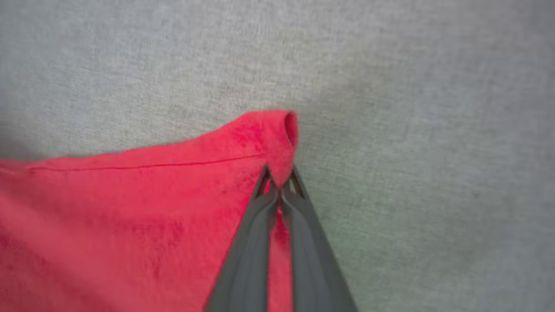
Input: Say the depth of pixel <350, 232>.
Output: 12.6 cm
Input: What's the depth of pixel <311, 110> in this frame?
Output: 12.2 cm
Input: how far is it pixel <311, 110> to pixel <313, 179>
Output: 4.0 cm
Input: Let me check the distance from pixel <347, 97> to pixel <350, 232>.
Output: 7.8 cm
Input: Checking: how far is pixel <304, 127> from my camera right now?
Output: 12.3 cm
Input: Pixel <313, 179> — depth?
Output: 12.5 cm
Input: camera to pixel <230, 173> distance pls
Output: 12.5 cm
